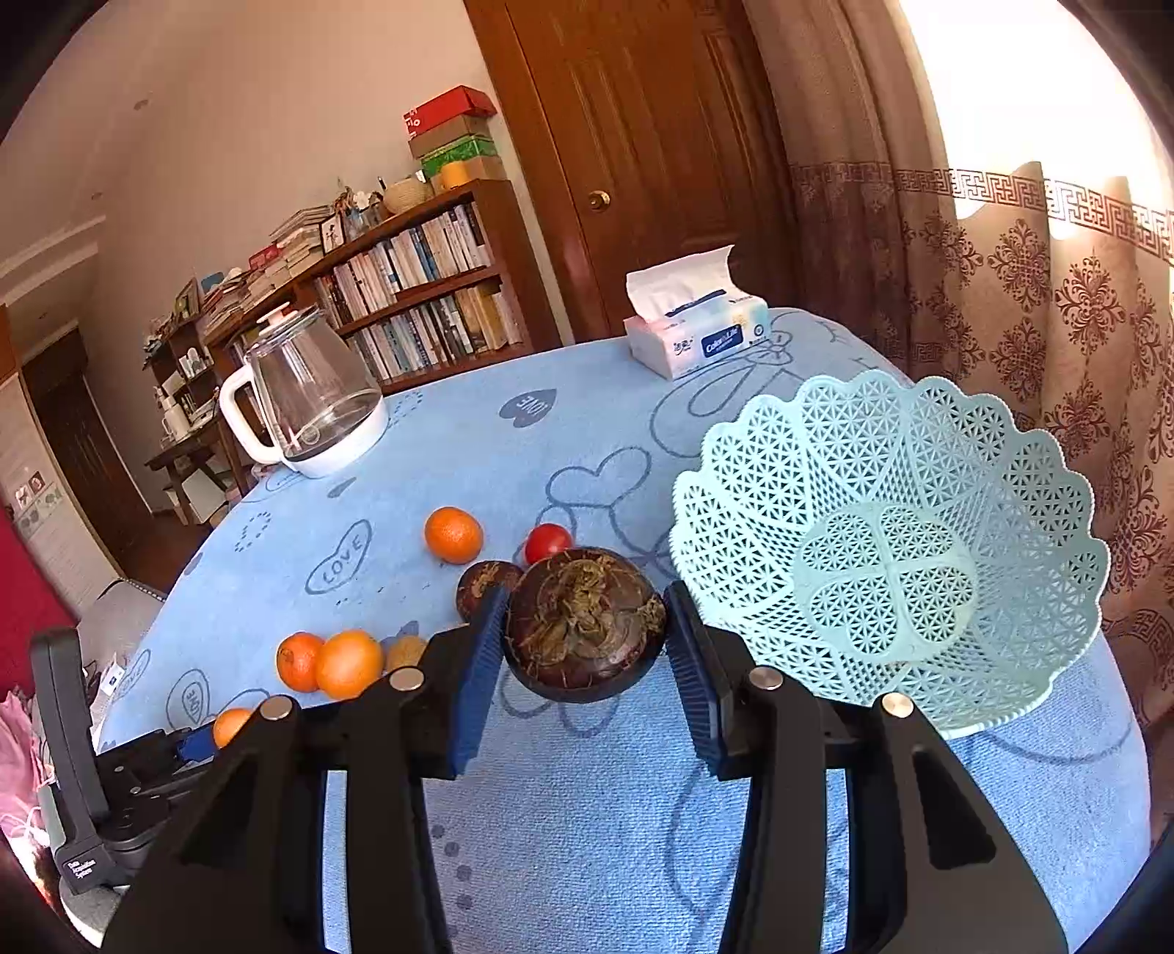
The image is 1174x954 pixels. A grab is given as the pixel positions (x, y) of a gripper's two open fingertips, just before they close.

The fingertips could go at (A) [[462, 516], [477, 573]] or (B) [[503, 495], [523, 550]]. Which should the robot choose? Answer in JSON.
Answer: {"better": "A", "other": "misses"}

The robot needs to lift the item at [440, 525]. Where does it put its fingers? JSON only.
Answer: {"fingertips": [[434, 577], [484, 519]]}

